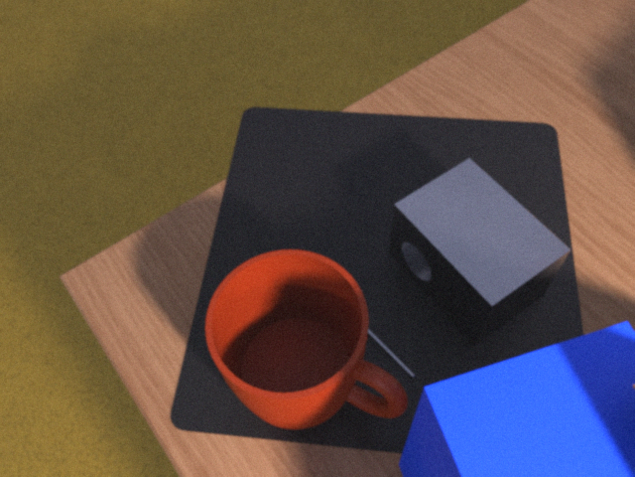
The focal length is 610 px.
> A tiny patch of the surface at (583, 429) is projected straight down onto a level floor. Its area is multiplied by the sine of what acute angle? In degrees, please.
90
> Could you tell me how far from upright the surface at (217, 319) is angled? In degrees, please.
2
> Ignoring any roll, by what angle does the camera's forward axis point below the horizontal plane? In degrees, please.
57
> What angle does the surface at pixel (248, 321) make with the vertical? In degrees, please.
7
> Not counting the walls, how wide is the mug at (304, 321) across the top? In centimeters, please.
7.4
